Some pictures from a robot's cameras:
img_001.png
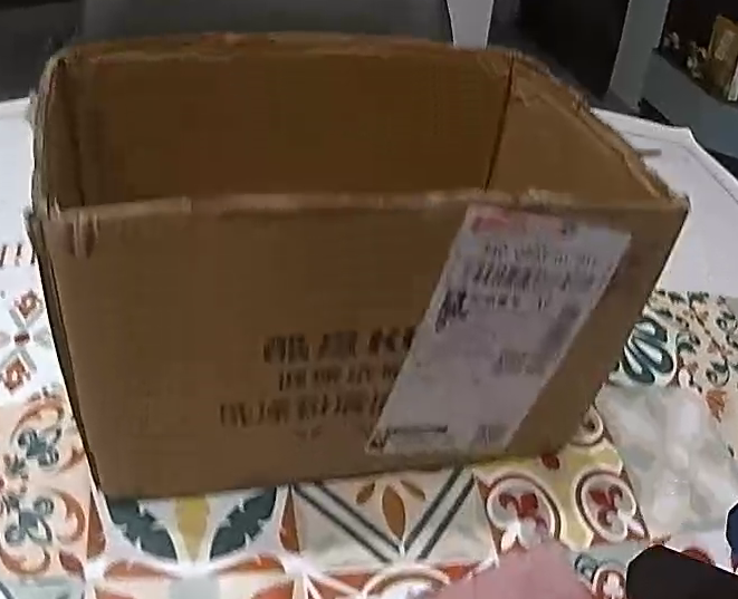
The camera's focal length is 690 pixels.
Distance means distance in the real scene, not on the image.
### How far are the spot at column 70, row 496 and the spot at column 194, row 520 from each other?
5.8 centimeters

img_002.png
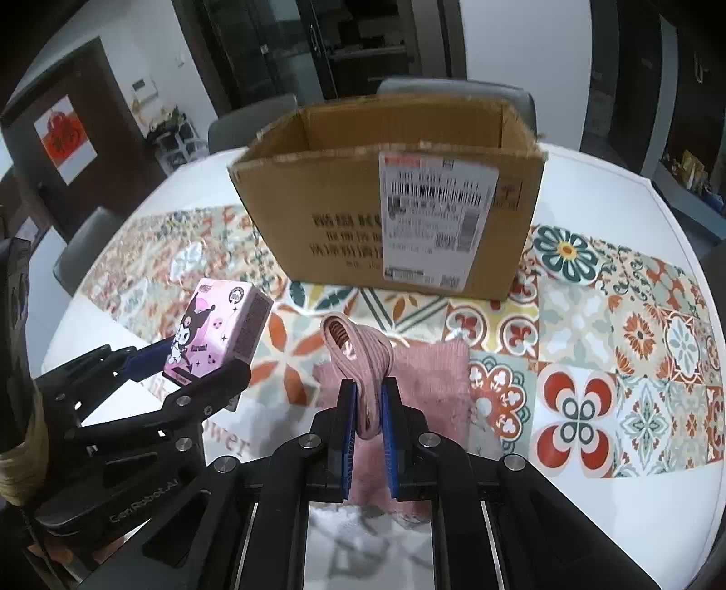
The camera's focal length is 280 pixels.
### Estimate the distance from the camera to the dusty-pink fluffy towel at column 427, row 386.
19.5 centimeters

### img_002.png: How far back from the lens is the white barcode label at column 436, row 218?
18.3 centimeters

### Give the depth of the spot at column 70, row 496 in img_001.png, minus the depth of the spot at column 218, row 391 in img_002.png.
15.9 centimeters

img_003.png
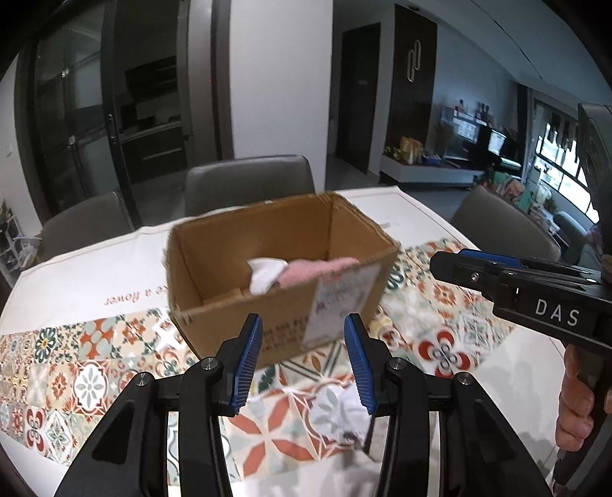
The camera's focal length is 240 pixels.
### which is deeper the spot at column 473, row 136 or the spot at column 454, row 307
the spot at column 473, row 136

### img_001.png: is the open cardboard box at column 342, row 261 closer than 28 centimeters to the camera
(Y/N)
Y

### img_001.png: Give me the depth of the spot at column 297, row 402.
25.5 centimeters

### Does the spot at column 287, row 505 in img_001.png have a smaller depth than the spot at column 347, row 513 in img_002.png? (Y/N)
N

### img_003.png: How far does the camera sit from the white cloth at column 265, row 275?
32.0 centimeters

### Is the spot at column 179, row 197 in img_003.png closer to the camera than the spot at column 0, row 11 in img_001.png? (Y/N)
Y

